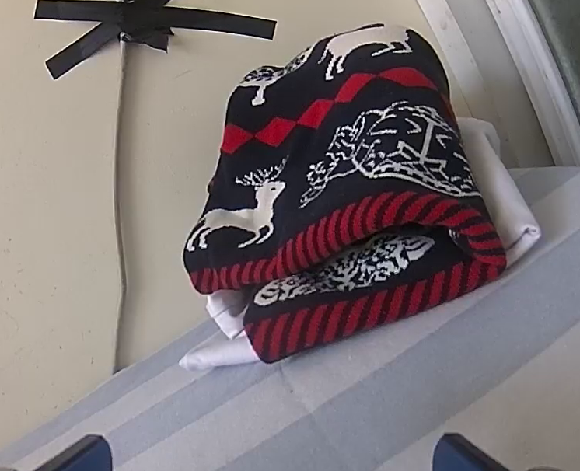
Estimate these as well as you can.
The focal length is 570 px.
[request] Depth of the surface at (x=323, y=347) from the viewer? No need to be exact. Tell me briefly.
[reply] Around 29 centimeters.
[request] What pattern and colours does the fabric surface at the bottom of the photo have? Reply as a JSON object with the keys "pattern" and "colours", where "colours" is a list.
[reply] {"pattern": "striped", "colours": ["grey", "white"]}
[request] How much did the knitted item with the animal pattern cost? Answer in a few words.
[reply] Can't tell from the photo.
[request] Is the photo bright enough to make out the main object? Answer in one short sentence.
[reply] Yes, the light is bright enough to see the main object clearly.
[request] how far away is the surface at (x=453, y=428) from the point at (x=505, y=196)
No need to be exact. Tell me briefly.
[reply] 14 centimeters
